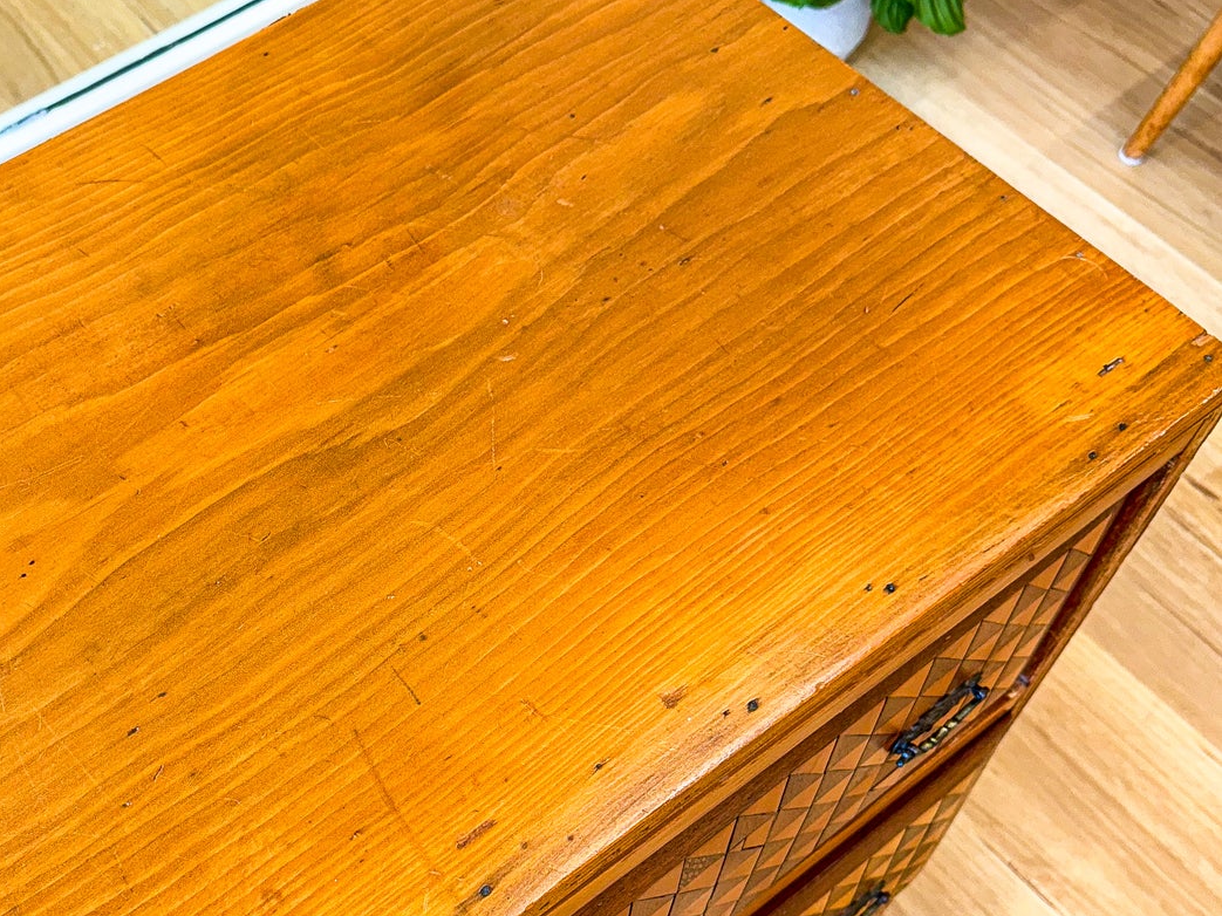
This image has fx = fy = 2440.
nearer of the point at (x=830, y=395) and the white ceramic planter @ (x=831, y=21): The point at (x=830, y=395)
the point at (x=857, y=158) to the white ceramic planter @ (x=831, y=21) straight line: 0.79 meters
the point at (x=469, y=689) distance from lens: 1.31 meters
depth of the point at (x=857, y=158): 1.44 meters
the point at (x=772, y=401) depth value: 1.37 meters
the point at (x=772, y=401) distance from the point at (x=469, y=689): 0.24 meters
